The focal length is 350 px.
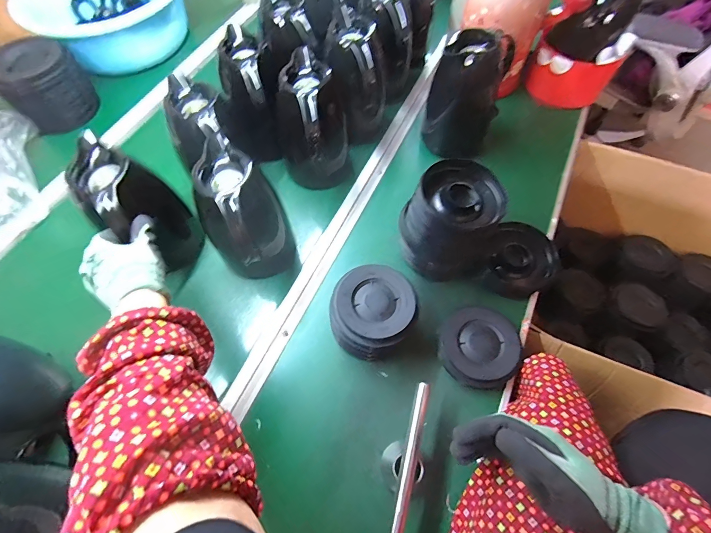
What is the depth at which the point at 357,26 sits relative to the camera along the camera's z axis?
0.628 metres

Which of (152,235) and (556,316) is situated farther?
(556,316)

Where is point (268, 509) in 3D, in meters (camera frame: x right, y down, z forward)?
(-0.104, 0.291, 0.419)

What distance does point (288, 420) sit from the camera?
49.8 centimetres

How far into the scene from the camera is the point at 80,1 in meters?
0.914

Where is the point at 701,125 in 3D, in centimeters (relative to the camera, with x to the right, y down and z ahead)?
(179.0, -73.0, 181.4)

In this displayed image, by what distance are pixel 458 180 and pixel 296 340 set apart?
0.346 meters

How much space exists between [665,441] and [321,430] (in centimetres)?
43.6

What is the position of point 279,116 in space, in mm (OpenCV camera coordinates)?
(-136, -267, 627)

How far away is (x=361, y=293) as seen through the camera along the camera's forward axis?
50.1 cm

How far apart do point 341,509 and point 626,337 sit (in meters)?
0.777

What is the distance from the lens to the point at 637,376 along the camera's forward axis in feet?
1.793

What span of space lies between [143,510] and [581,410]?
18.00 inches

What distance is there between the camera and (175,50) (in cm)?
92.6

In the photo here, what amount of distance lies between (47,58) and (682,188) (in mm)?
1342

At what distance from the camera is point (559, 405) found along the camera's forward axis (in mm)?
427

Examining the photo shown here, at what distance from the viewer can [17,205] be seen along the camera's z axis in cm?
63.2

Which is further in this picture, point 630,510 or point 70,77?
point 70,77

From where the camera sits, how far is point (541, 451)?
1.053ft

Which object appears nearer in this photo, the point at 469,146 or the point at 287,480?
the point at 287,480

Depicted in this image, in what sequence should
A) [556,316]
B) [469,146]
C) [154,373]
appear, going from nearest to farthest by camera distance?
[154,373] → [469,146] → [556,316]

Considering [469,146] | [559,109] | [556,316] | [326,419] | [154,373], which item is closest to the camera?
[154,373]

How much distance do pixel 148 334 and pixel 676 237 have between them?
3.753ft
